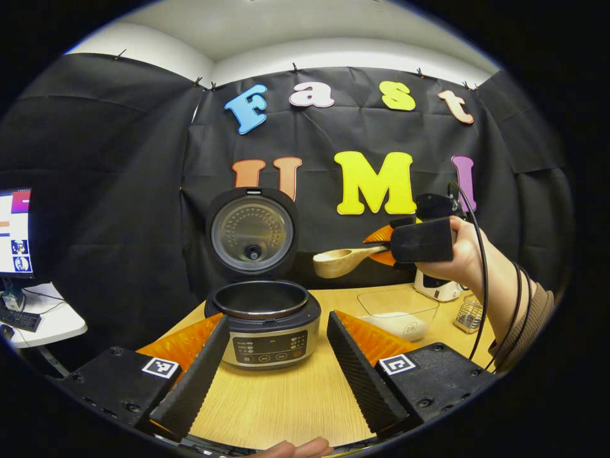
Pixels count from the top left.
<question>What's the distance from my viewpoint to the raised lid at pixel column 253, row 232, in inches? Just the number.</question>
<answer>16.9</answer>
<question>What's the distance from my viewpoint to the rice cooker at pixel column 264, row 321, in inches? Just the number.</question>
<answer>10.4</answer>
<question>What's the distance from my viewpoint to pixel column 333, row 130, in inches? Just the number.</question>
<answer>29.5</answer>
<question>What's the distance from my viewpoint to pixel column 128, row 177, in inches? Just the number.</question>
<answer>21.9</answer>
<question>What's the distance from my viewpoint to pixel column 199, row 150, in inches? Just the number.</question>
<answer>32.2</answer>
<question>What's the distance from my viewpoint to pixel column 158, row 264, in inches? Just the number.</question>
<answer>27.1</answer>
